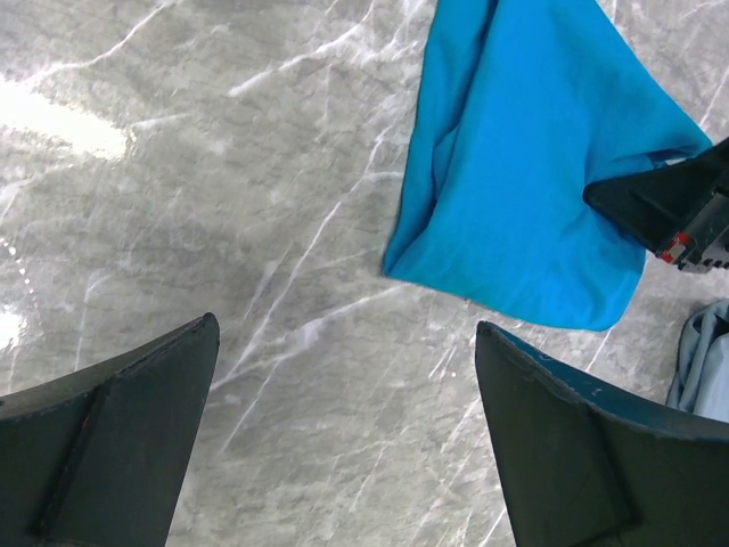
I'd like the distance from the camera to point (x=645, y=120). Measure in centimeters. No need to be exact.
Depth: 32 cm.
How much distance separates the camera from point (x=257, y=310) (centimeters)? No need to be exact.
It's 24 cm away.
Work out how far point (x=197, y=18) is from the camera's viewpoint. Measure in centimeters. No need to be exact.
20 cm from the camera.
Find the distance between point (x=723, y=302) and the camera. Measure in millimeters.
About 467 mm from the camera.
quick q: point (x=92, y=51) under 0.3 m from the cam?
yes
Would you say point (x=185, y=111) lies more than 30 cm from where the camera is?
no
